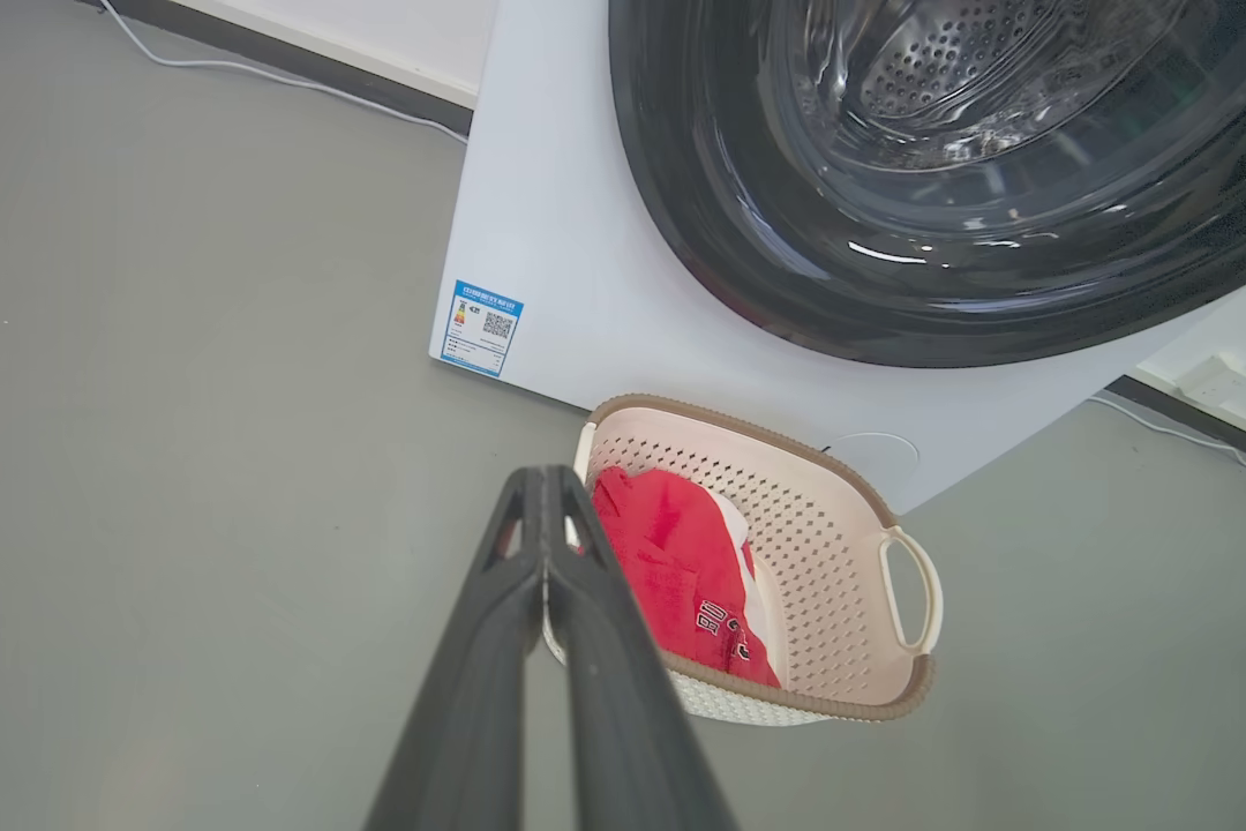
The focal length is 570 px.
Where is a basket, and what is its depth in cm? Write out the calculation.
Pixel: (854, 673)
Endpoints: (705, 410), (845, 718)
Size in the image = sqrt((845 - 705)^2 + (718 - 410)^2) = 338 px
Actual size: about 30.3 cm
Depth = focal length * actual size / size in the image = 570 * 30.3 / 338 = 51.1 cm
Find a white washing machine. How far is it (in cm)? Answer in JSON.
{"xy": [976, 146], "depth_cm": 45.0}
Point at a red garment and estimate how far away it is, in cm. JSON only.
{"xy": [659, 511], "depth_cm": 61.6}
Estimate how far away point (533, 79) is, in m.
0.434
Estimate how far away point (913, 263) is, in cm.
49.4
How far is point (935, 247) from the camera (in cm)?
49.0
